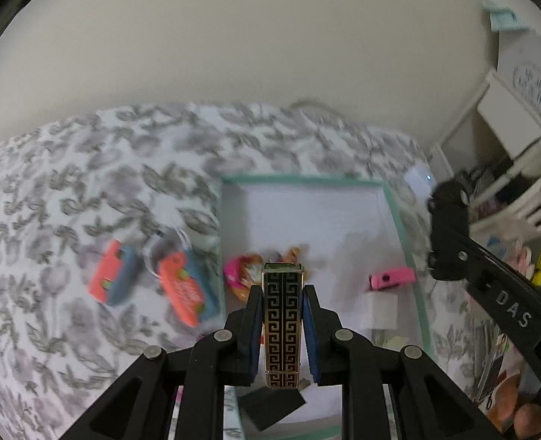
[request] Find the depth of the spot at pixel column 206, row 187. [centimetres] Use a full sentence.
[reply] Seen from the camera, the spot at pixel column 206, row 187 lies at a depth of 28.8 cm.
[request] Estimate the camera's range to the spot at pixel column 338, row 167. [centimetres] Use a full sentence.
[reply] The spot at pixel column 338, row 167 has a depth from the camera of 34.1 cm.
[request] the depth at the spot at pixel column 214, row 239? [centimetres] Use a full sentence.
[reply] The spot at pixel column 214, row 239 lies at roughly 25.8 cm from the camera.
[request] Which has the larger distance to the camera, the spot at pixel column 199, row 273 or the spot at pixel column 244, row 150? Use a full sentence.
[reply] Between the spot at pixel column 199, row 273 and the spot at pixel column 244, row 150, the object deeper in the scene is the spot at pixel column 244, row 150.
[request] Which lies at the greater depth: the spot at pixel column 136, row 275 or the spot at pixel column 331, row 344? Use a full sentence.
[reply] For the spot at pixel column 136, row 275 versus the spot at pixel column 331, row 344, the deeper object is the spot at pixel column 136, row 275.
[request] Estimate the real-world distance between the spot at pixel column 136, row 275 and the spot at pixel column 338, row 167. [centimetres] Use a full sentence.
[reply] From the spot at pixel column 136, row 275 to the spot at pixel column 338, row 167 it is 31.7 cm.
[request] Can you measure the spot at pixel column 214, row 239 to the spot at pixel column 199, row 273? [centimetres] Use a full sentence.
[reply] Taking depth into account, the spot at pixel column 214, row 239 and the spot at pixel column 199, row 273 are 5.5 cm apart.
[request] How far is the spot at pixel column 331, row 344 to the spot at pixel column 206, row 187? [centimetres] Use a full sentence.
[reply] Measured point to point, the spot at pixel column 331, row 344 and the spot at pixel column 206, row 187 are 25.5 cm apart.
